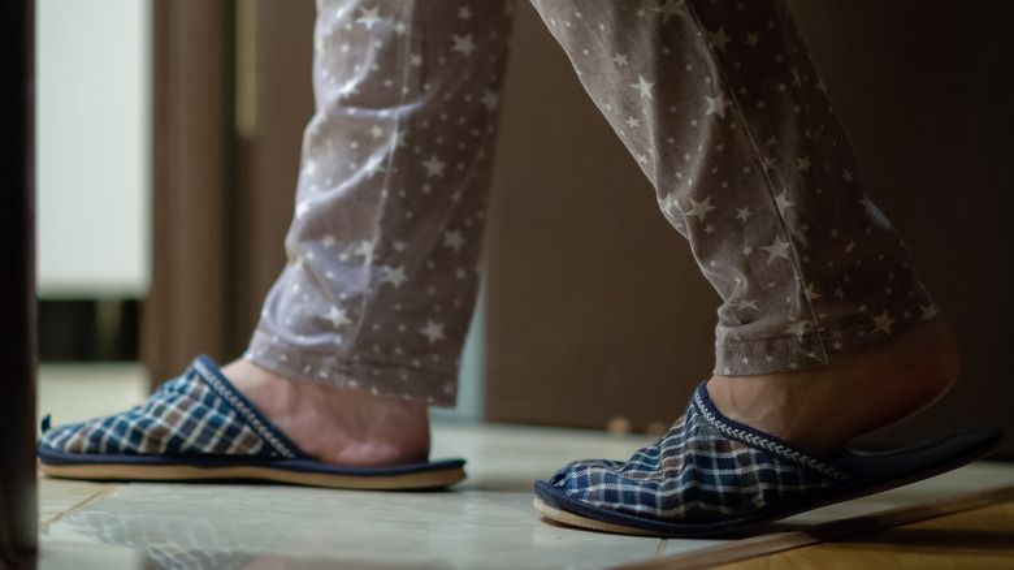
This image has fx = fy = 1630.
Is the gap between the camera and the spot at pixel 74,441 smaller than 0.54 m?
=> no
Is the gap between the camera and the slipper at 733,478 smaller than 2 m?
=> yes
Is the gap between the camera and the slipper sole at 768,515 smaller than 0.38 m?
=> no
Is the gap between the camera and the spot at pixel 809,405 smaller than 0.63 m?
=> no
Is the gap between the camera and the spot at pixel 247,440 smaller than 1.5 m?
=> yes
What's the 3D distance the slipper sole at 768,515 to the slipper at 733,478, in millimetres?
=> 30 mm
